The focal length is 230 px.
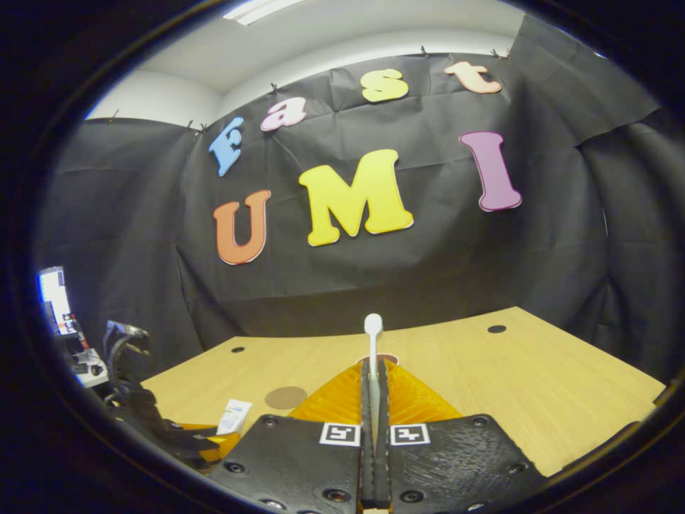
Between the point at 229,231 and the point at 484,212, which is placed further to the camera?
the point at 229,231

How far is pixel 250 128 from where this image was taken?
0.860 meters

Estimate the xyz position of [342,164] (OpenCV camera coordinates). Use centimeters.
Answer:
(-0.8, -35.7, 72.5)

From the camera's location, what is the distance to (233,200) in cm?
86.0

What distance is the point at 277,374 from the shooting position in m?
0.502

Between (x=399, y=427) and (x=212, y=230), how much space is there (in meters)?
1.037

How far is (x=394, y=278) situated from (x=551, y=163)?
0.730 meters

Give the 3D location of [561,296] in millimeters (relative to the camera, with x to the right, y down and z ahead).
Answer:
(723, 149, 491)

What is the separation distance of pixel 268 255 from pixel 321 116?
0.653 m

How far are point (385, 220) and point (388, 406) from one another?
0.633 metres

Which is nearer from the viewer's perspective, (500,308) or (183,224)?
(500,308)

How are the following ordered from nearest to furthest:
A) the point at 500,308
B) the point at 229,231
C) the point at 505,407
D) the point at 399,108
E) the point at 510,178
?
1. the point at 505,407
2. the point at 510,178
3. the point at 500,308
4. the point at 399,108
5. the point at 229,231

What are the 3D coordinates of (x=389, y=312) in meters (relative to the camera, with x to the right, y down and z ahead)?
(0.148, 0.201, 0.698)

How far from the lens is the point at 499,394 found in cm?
24.3

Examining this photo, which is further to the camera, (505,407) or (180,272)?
(180,272)

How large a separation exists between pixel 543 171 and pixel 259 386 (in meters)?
1.092

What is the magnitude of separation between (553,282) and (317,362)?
788 mm

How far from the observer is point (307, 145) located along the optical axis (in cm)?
76.9

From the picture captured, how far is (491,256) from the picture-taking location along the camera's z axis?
581 millimetres

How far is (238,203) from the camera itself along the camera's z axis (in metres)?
0.851

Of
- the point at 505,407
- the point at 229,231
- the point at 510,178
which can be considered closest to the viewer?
the point at 505,407

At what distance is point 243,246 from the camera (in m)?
0.836

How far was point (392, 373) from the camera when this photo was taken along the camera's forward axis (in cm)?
11.9
